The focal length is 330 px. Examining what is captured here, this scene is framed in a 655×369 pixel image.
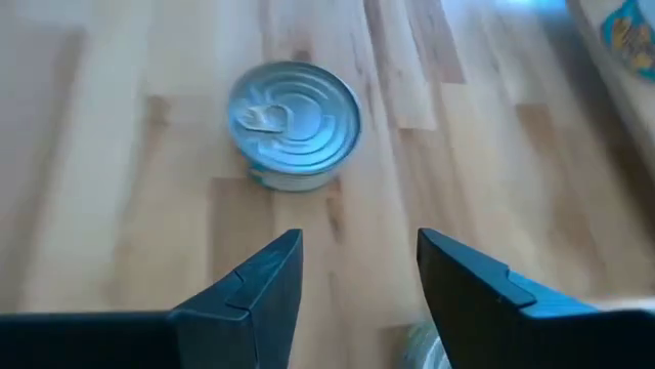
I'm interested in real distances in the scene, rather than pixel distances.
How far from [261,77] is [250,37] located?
0.241 feet

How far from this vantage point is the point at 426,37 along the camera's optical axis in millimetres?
315

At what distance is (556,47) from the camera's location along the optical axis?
358 millimetres

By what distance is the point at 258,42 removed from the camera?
0.27 metres

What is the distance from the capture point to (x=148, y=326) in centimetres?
3.5

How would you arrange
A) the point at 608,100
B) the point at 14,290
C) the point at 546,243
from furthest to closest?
the point at 608,100 → the point at 546,243 → the point at 14,290

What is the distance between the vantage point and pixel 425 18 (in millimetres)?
326

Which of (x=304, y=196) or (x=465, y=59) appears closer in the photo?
(x=304, y=196)

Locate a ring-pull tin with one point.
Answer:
[294,122]

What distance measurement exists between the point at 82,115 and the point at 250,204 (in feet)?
0.40

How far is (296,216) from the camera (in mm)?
219

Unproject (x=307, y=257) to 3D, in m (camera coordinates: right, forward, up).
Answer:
(-0.017, 0.211, -0.045)

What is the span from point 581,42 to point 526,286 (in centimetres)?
42.9

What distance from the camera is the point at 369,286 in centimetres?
21.3

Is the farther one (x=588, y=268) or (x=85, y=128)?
(x=588, y=268)

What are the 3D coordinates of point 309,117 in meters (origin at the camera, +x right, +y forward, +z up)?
(-0.016, 0.215, 0.044)

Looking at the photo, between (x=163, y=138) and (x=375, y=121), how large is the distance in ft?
0.50

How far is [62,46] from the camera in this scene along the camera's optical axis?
227mm
